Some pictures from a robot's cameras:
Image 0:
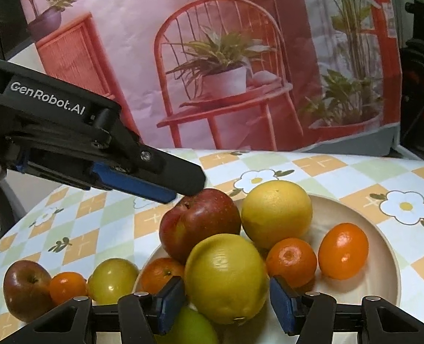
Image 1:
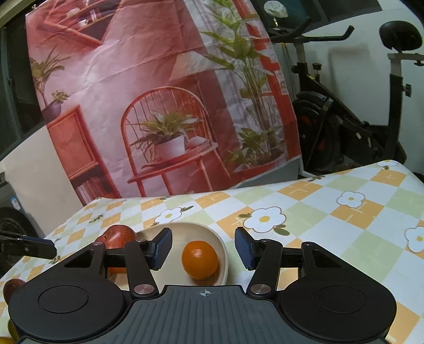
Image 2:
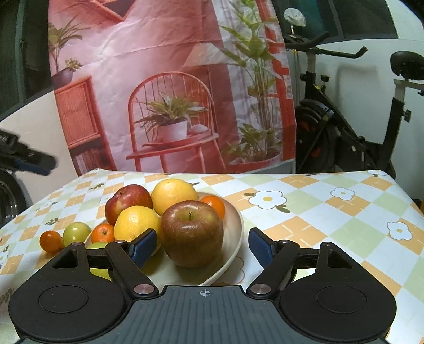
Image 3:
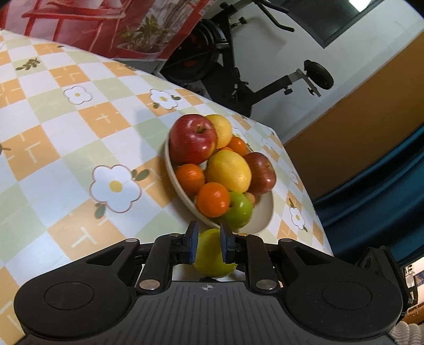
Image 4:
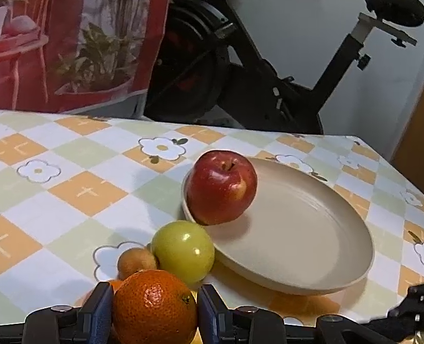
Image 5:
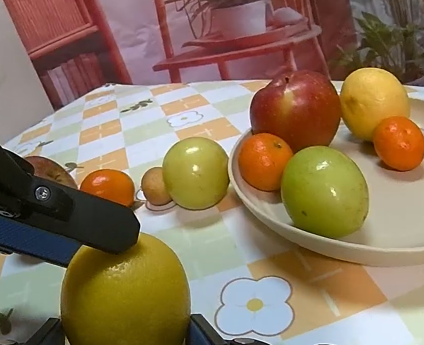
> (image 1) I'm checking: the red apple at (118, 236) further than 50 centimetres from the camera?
nope
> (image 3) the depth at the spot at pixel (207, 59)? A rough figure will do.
Close to 108 centimetres.
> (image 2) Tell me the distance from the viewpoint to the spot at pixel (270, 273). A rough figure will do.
About 7 centimetres.
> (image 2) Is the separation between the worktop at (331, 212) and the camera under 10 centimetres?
nope
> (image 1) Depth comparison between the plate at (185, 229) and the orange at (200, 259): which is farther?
I think the plate.
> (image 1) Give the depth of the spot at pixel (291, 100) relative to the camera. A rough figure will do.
It's about 102 centimetres away.
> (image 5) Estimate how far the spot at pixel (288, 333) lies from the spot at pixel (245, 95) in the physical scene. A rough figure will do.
34 centimetres or so.
